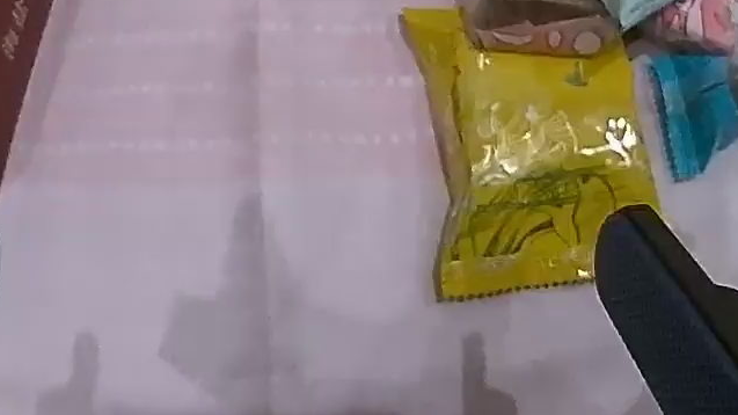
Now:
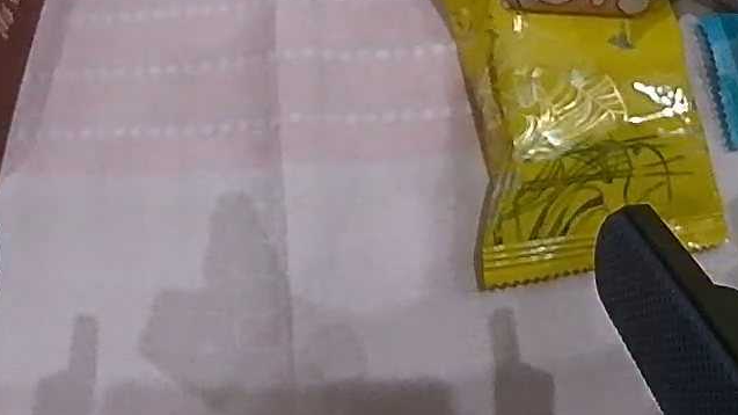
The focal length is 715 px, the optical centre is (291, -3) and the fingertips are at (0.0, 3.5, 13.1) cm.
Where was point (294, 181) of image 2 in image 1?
[273, 196]
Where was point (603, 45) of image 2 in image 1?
[557, 83]
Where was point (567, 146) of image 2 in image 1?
[521, 173]
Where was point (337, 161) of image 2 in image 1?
[313, 179]
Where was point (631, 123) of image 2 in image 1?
[582, 154]
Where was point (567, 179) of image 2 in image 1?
[519, 203]
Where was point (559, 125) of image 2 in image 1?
[514, 154]
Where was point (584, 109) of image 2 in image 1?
[538, 140]
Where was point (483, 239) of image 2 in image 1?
[442, 255]
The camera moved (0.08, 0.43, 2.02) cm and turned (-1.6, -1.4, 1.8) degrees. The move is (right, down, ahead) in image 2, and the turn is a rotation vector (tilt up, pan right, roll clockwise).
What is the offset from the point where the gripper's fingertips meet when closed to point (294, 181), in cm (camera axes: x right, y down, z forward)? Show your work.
In image 1: (273, 196)
Lens distortion: small
Without the rotation = (273, 196) rotated by (1.6, 1.4, -1.8) degrees = (296, 175)
Shift in y = 175 − 181 = -6 px, too small to triangulate
Depth ≈ 19.4 cm
Right of the camera = (x − centre x) × depth / focal length = (294 − 291) × 19.4 / 715 = 0.1 cm
Down from the camera = (y − centre y) × depth / focal length = (181 − (-3)) × 19.4 / 715 = 5.0 cm
Offset = (right, down, depth) − fingertips = (0.1, 5.0, 19.4) − (0.0, 3.5, 13.1) = (0.1, 1.5, 6.3) cm
Between the fingers? no
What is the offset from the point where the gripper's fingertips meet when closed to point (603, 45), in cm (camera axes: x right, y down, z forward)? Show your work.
In image 1: (557, 83)
Lens distortion: too large to triangulate
Depth ≈ 18.6 cm
Right of the camera ≈ 8.7 cm
Down from the camera ≈ 1.4 cm
Offset = (right, down, depth) − fingertips = (8.7, 1.4, 18.6) − (0.0, 3.5, 13.1) = (8.7, -2.1, 5.5) cm
Between the fingers? no
